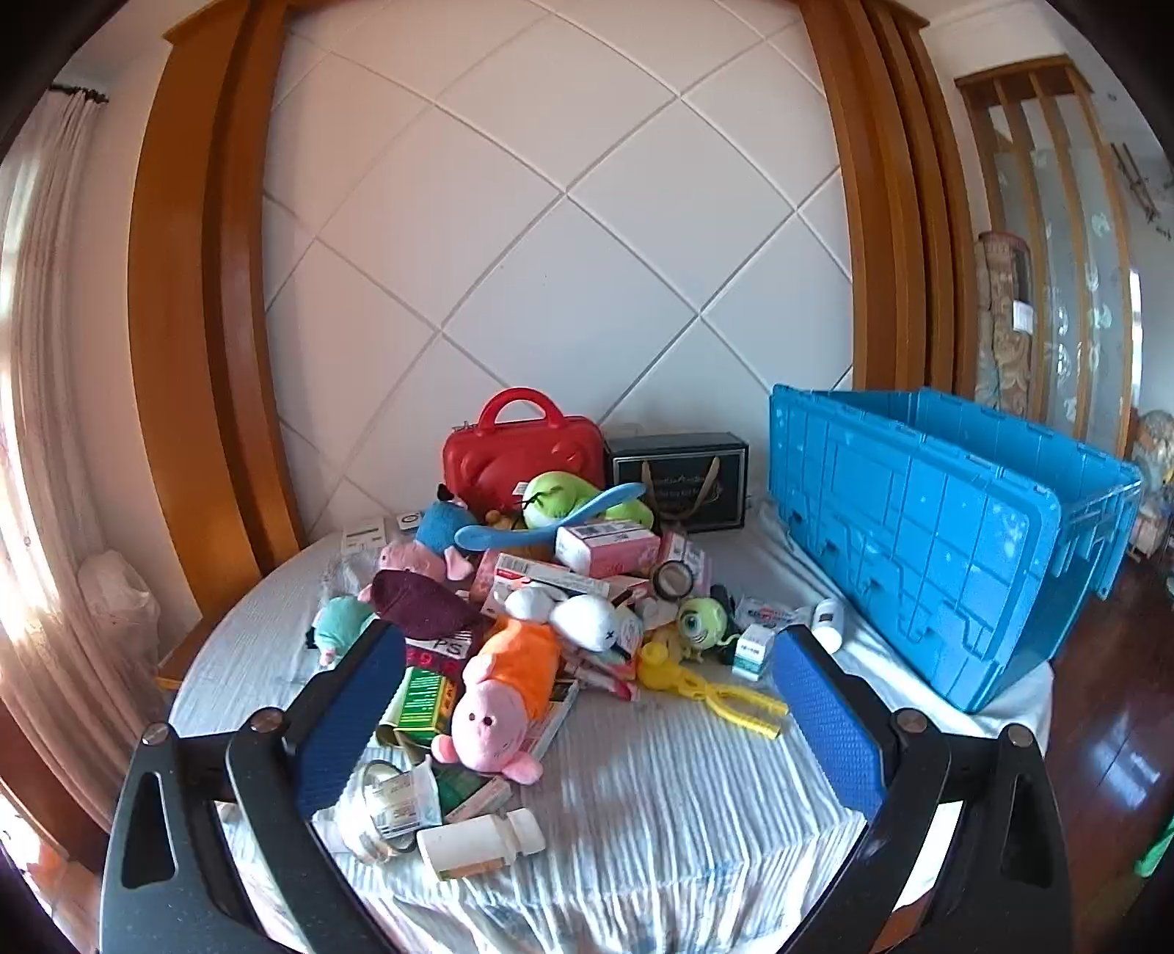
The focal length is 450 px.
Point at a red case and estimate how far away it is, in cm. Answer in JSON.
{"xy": [517, 448], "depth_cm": 77.3}
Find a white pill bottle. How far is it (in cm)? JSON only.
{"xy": [481, 843], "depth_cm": 28.0}
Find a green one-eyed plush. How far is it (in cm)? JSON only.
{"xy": [700, 624], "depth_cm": 52.5}
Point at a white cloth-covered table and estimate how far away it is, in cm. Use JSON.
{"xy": [660, 807], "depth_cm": 35.0}
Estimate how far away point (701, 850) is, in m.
0.30
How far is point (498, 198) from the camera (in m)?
0.82
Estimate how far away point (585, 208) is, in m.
0.85
